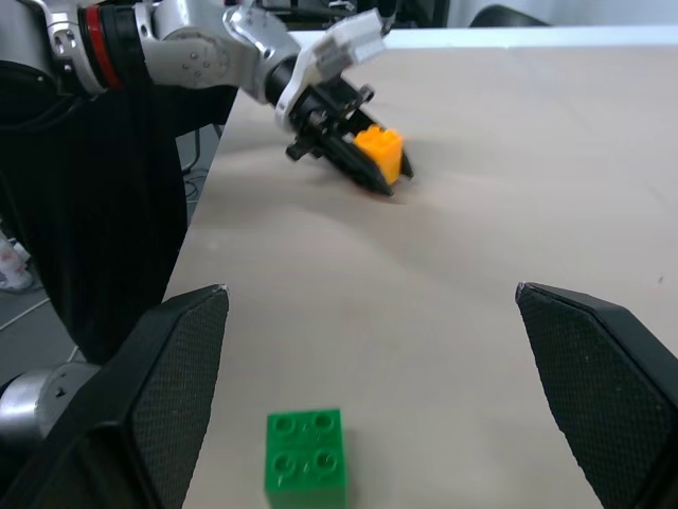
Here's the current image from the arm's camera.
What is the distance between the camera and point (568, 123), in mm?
Roughly 432 mm.
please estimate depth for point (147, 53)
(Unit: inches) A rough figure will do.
It's about 12 in away.
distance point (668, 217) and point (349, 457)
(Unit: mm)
Around 297 mm, point to point.
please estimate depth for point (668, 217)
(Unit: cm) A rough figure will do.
Roughly 31 cm.
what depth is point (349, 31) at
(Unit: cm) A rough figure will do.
It's 29 cm away.
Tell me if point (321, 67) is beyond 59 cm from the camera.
nope
